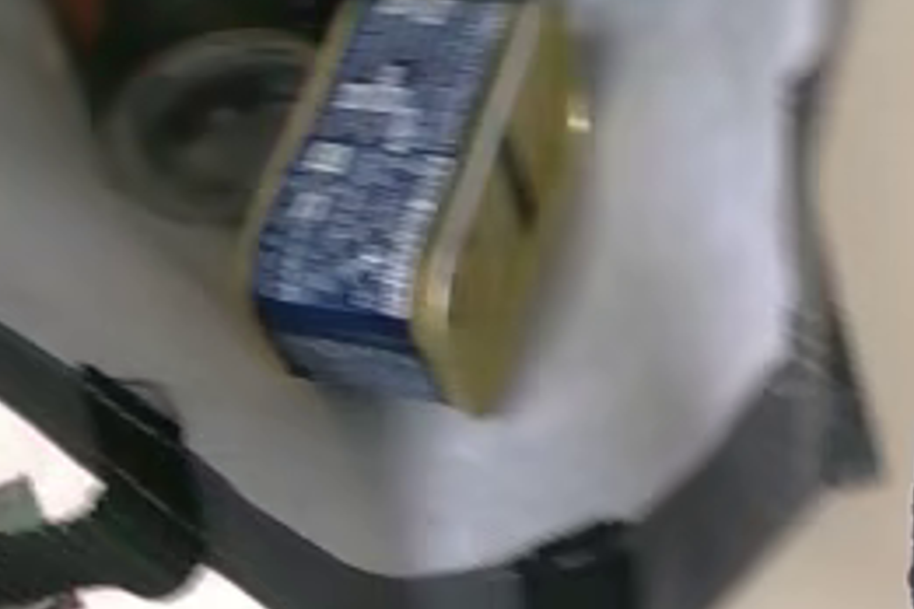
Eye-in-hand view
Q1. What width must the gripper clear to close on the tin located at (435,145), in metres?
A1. About 0.072 m

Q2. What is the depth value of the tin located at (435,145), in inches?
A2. About 11.8 in

